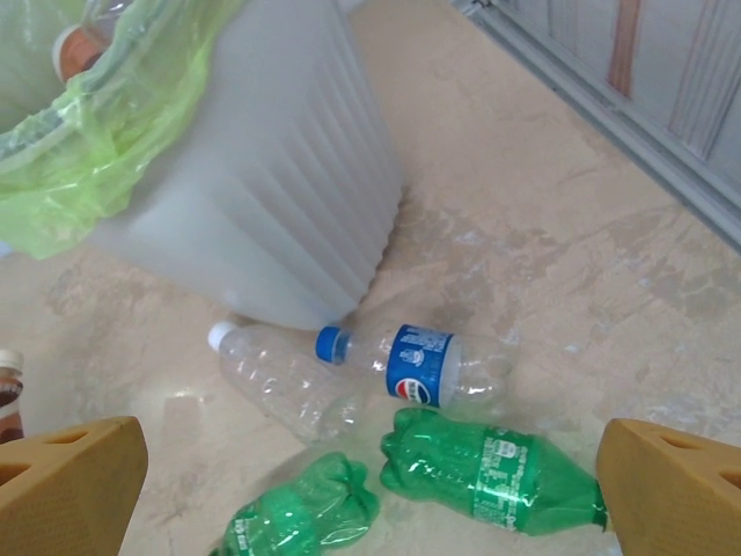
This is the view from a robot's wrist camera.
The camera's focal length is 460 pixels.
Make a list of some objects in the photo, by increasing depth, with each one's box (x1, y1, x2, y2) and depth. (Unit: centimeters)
- green plastic bag: [0, 0, 245, 258], 16.3 cm
- white trash bin: [89, 0, 403, 329], 26.8 cm
- green plastic bottle: [381, 408, 607, 535], 27.4 cm
- green plastic bottle: [211, 452, 380, 556], 30.9 cm
- clear plastic bottle: [316, 321, 512, 409], 32.7 cm
- clear plastic bottle: [208, 322, 367, 444], 36.0 cm

